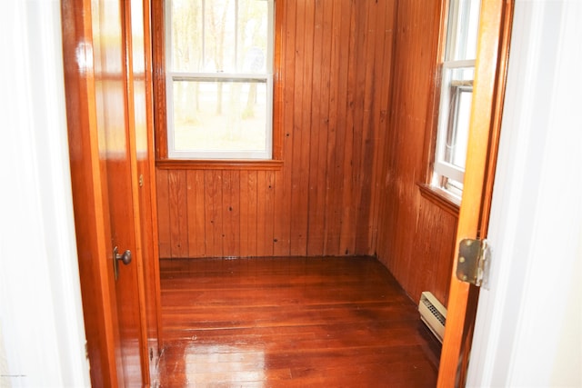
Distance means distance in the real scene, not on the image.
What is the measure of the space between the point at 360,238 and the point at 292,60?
1.67 meters

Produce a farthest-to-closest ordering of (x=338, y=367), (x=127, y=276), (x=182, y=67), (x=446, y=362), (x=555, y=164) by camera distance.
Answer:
(x=182, y=67) → (x=338, y=367) → (x=127, y=276) → (x=446, y=362) → (x=555, y=164)

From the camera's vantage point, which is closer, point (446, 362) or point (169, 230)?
point (446, 362)

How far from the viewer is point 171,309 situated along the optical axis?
3.01 m

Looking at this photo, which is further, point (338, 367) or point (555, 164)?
point (338, 367)

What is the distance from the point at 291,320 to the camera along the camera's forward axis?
2.91 m

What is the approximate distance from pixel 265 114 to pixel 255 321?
1720 mm

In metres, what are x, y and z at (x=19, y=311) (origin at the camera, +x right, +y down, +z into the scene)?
(-0.47, 0.20, 0.77)

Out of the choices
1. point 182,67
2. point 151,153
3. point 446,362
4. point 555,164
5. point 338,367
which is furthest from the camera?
point 182,67

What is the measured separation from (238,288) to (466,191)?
2.62 metres

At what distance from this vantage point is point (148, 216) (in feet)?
6.81

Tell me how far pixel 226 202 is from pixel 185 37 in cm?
137

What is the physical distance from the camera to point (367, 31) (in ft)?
11.9

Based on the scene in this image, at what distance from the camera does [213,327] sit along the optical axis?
2.80m

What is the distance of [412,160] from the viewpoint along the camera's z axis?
3.25 meters

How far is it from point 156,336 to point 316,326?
1.00 meters

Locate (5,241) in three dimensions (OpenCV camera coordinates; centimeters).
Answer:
(-48, 8, 74)

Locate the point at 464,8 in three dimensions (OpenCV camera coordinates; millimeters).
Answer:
(1041, -1115, 2668)

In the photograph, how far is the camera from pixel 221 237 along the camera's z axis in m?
3.89

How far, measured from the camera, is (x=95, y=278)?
3.13ft

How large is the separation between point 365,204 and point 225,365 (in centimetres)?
204

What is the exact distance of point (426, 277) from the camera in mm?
2992

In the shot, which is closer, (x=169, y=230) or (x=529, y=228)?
(x=529, y=228)
